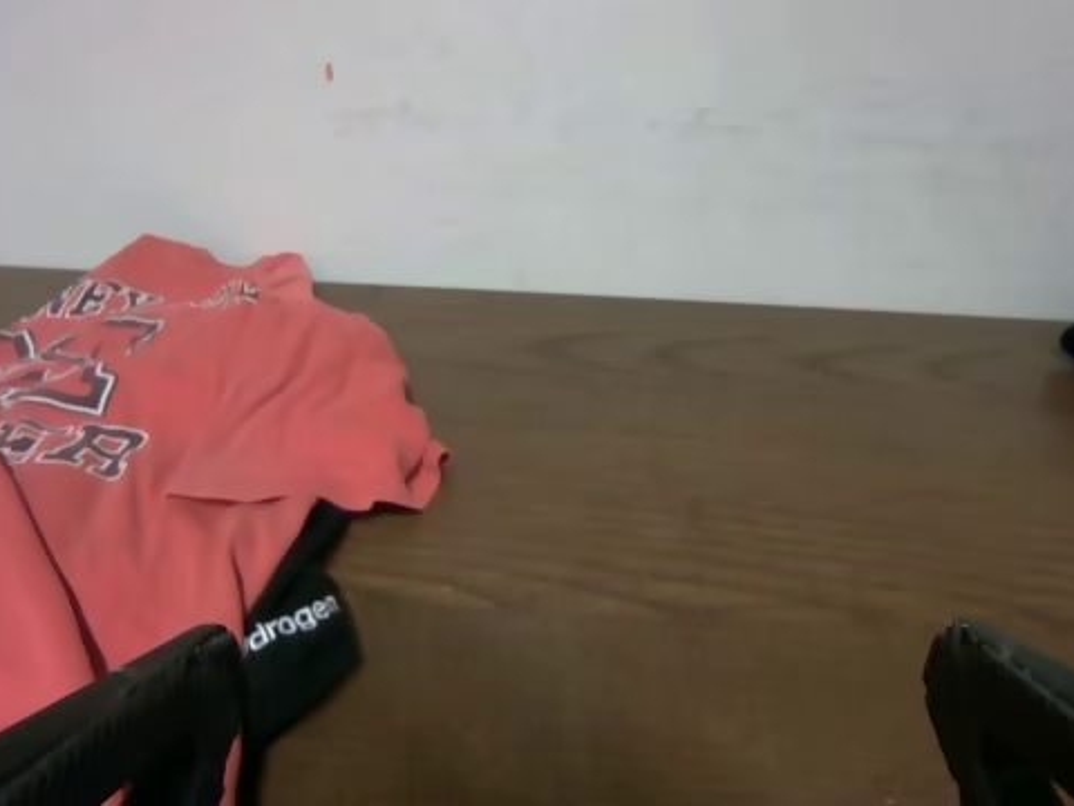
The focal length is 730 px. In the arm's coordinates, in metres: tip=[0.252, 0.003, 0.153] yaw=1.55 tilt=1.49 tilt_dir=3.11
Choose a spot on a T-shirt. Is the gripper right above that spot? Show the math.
T-shirt: pixel (104, 473)
Spot straight below the gripper: below the picture
Offset right in the picture ~ -0.221 m
Offset up in the picture ~ 0.212 m
Picture right, in the arm's axes = (cos(yaw), sin(yaw)) = (cos(1.55), sin(1.55)) = (0.021, 1.000)
Picture up, in the arm's axes = (-sin(yaw), cos(yaw)) = (-1.000, 0.021)
Move = offset right * picture right + offset up * picture up = -0.221 * (0.021, 1.000) + 0.212 * (-1.000, 0.021) = (-0.217, -0.217) m
New position = tip + move = (0.252, 0.003) + (-0.217, -0.217) = (0.035, -0.214) m
Length of the move = sqrt((-0.217)**2 + (-0.217)**2) = 0.307 m
Lined up (within 0.02 m)? 0.307 >= 0.02, so no
